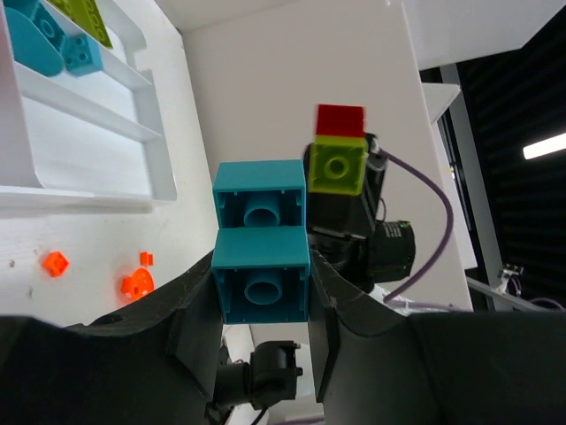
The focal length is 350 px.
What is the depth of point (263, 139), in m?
0.857
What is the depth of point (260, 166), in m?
0.130
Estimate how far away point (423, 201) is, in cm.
81.8
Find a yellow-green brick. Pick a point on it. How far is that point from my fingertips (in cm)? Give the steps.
Where the fingertips would meet: pixel (271, 255), depth ≈ 14.9 cm
Yellow-green brick: pixel (339, 158), depth ≈ 21.9 cm
Ahead = object depth - fingertip depth = 21.9 - 14.9 = 7.0 cm
Right of the fingertips ≈ 4.0 cm
Down from the fingertips ≈ -5.3 cm
Distance = √(ahead² + right² + down²) = √(7.0² + 4.0² + (-5.3)²) = 9.6 cm
